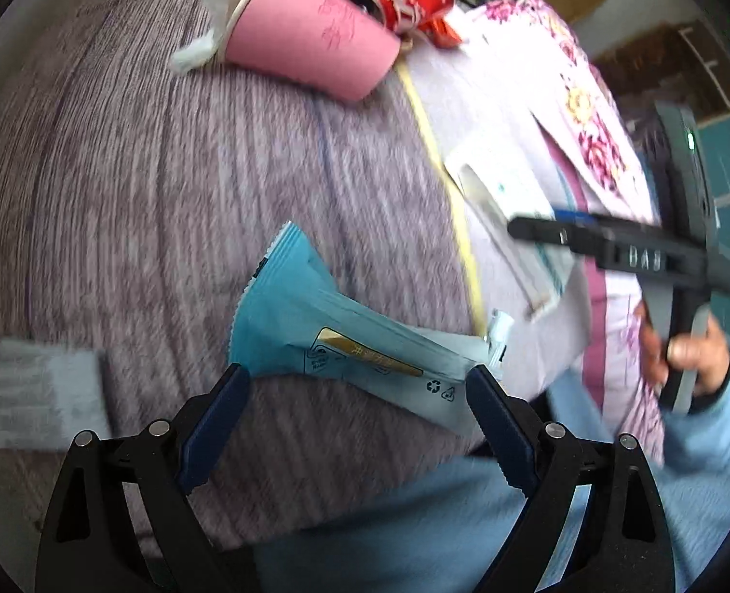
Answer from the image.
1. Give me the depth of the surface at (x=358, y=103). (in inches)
6.6 inches
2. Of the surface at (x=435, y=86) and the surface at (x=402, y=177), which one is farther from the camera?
the surface at (x=435, y=86)
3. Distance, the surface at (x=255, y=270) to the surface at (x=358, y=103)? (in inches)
5.2 inches
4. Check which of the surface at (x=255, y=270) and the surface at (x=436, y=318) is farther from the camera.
the surface at (x=436, y=318)
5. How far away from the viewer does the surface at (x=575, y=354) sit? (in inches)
10.4 inches
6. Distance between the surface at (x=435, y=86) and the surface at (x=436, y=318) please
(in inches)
8.2 inches
